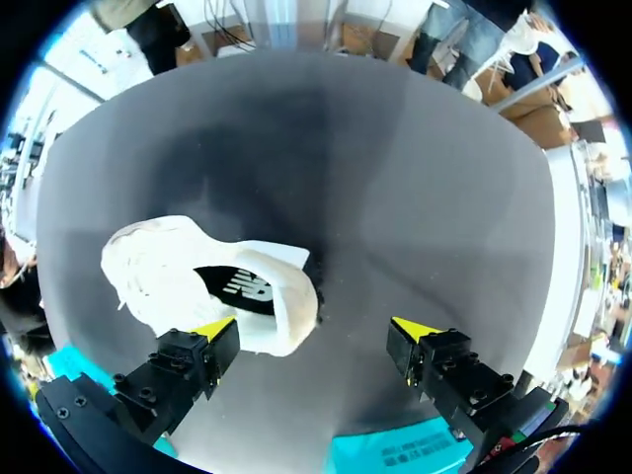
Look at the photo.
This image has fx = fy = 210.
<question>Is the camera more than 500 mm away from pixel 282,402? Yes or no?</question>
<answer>No</answer>
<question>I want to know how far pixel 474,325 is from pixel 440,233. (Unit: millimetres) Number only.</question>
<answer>184</answer>
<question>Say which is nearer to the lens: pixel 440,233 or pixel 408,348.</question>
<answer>pixel 408,348</answer>
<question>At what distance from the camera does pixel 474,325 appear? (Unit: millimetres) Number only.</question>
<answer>256</answer>
